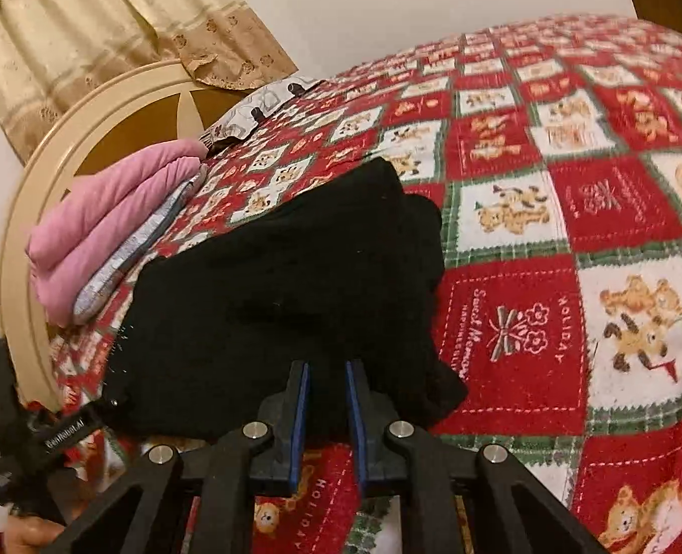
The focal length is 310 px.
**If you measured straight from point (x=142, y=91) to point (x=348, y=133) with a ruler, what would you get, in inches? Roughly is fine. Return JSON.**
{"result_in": 42}

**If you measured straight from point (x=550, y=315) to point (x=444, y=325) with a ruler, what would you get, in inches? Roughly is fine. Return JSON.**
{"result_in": 2}

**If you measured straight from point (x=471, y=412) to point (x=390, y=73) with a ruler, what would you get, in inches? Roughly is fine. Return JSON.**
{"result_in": 32}

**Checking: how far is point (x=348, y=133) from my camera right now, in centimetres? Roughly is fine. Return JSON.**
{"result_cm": 42}

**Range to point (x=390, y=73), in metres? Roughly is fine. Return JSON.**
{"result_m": 0.66}

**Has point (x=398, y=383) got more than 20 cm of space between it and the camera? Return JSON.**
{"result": false}

